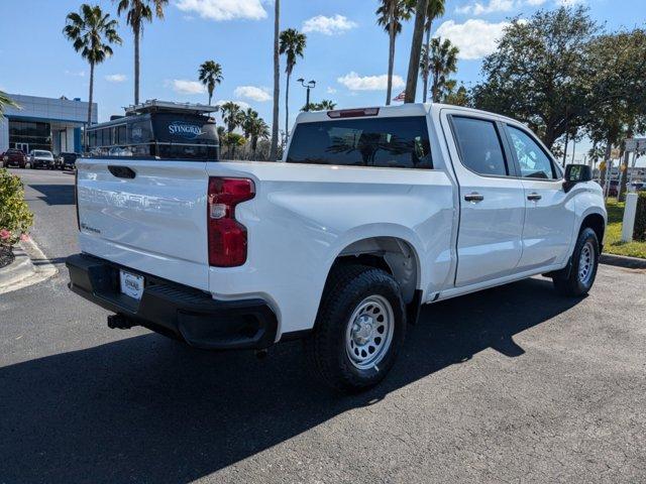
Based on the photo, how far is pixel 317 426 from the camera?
10.4 feet

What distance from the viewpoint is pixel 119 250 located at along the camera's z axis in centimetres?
343

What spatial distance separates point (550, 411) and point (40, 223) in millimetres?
10384

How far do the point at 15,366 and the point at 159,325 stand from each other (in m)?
1.65

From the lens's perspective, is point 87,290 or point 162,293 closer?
point 162,293

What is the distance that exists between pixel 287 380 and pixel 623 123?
80.9 ft

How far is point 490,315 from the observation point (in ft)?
18.3

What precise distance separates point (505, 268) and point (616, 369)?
1204 millimetres

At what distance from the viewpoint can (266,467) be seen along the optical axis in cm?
274

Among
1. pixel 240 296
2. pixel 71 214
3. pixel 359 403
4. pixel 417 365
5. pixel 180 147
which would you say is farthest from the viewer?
pixel 180 147

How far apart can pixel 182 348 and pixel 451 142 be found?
110 inches

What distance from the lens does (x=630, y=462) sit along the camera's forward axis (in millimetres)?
2879

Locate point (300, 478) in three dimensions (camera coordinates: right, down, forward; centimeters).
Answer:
(-12, 120, 266)

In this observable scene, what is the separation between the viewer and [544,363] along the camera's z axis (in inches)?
168

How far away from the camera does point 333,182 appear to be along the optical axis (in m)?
3.20

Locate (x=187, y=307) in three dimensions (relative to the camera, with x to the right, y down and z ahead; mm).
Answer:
(-714, 342, 2754)

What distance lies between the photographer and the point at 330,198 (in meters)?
3.17

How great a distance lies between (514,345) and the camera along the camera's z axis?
4680mm

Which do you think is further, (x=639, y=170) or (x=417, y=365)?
(x=639, y=170)

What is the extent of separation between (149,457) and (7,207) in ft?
18.2

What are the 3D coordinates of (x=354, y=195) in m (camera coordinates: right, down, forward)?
(0.20, -0.30, 3.31)

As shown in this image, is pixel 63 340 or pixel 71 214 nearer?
pixel 63 340

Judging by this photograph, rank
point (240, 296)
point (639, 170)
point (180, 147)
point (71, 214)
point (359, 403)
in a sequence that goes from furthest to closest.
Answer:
point (639, 170), point (180, 147), point (71, 214), point (359, 403), point (240, 296)
